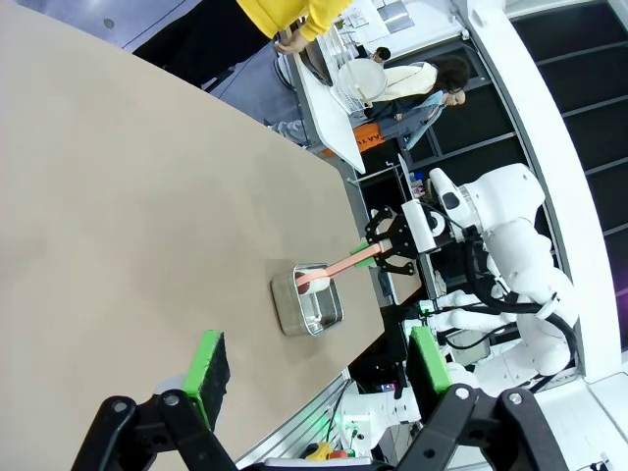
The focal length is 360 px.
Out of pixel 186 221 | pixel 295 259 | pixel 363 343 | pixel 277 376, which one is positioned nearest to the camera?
pixel 186 221

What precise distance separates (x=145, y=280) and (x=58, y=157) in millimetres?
171

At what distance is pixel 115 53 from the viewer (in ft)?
1.332

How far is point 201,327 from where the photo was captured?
0.436 meters

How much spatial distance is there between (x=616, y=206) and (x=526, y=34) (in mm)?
2423

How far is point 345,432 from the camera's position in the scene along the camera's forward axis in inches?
38.06

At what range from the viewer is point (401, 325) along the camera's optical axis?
2.008 meters

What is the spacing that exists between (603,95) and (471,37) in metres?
1.906

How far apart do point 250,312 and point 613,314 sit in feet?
15.784

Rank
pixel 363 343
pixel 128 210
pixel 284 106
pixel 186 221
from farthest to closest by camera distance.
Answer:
pixel 284 106 > pixel 363 343 > pixel 186 221 > pixel 128 210

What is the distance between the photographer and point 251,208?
640 mm

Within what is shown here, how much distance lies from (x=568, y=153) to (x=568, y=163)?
0.120 m

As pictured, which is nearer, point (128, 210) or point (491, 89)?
point (128, 210)

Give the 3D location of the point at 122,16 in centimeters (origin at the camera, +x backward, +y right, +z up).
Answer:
(-153.3, -108.6, 127.9)

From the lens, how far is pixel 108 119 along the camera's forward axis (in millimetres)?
378

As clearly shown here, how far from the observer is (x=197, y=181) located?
1.698ft

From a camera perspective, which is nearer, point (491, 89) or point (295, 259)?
point (295, 259)

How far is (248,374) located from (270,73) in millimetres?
3579

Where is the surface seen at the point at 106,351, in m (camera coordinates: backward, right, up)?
(-0.300, -0.204, -0.110)

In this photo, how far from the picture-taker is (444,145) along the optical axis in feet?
13.404

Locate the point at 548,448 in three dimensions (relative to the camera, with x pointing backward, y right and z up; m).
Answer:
(-0.068, 0.062, -0.055)

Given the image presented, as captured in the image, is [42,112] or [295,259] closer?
[42,112]

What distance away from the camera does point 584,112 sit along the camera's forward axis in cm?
325.6
